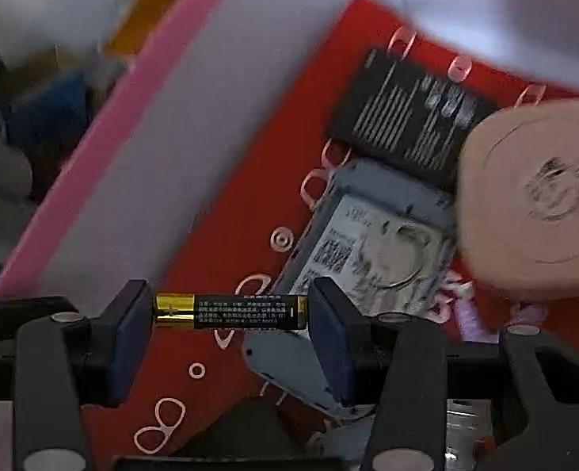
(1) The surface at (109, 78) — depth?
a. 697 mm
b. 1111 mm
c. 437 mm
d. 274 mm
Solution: b.
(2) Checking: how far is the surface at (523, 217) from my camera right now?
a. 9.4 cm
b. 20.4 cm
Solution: b.
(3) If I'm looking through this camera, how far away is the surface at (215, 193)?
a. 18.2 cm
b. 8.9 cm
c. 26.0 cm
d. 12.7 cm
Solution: c.
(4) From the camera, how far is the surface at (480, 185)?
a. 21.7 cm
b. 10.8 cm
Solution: a.
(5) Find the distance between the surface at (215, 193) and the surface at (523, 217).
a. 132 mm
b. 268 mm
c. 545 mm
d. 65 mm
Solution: a.
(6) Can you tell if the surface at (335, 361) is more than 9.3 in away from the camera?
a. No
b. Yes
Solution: a.
